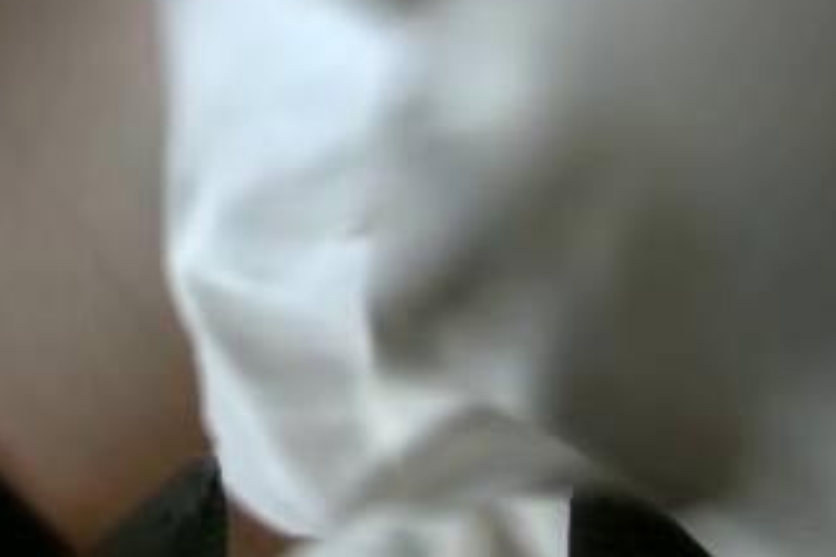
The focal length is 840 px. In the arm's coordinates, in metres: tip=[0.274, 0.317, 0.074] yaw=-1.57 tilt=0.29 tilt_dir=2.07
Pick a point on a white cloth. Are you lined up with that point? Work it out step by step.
White cloth: at (692, 50)
Going straight down, the gripper lands at: (500, 205)
Offset right in the picture ≈ 0.028 m
Offset up in the picture ≈ 0.029 m
Picture right, in the arm's axes = (cos(yaw), sin(yaw)) = (cos(-1.57), sin(-1.57)) = (0.001, -1.000)
Picture up, in the arm's axes = (-sin(yaw), cos(yaw)) = (1.000, 0.001)
Move = offset right × picture right + offset up × picture up = 0.028 × (0.001, -1.000) + 0.029 × (1.000, 0.001) = (0.029, -0.028) m
Goal = tip + move = (0.274, 0.317) + (0.029, -0.028) = (0.303, 0.289) m
Distance to move = √(0.029² + (-0.028)²) = 0.040 m
Lined up (within 0.02 m)? 0.040 ≥ 0.02, so no
